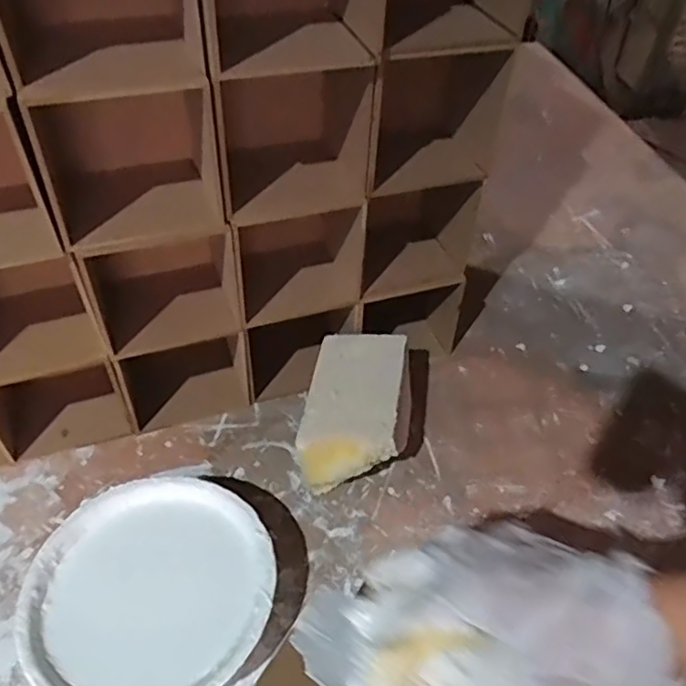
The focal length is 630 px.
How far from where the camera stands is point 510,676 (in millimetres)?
302

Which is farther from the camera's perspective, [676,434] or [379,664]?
[676,434]

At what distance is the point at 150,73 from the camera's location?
0.406m

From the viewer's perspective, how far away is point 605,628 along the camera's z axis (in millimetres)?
291

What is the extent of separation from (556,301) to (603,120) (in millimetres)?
431

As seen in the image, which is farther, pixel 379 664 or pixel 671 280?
pixel 671 280

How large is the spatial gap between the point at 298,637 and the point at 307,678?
0.088ft

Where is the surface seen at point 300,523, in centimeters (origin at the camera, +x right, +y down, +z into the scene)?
(-3.6, 15.5, 54.8)

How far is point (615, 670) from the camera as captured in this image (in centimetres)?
28.6

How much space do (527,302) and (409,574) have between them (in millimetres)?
458

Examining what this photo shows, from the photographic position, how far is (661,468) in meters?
0.585

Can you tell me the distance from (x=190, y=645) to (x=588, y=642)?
0.904 feet

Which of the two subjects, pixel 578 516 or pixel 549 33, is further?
pixel 549 33

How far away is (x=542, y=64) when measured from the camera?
1.101m

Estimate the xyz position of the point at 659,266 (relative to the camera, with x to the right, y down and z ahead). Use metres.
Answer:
(0.390, -0.094, 0.774)

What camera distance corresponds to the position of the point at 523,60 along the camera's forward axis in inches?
41.71

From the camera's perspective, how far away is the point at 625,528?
0.541 m

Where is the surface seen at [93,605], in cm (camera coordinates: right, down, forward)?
(-18.0, 18.9, 46.1)

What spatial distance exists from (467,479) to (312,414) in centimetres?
16.0

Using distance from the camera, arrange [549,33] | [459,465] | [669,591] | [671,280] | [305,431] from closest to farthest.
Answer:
[669,591] < [305,431] < [459,465] < [671,280] < [549,33]

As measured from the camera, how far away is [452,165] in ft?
1.760

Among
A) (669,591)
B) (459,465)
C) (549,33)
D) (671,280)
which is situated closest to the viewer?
(669,591)

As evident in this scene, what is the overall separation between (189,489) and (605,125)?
849 millimetres
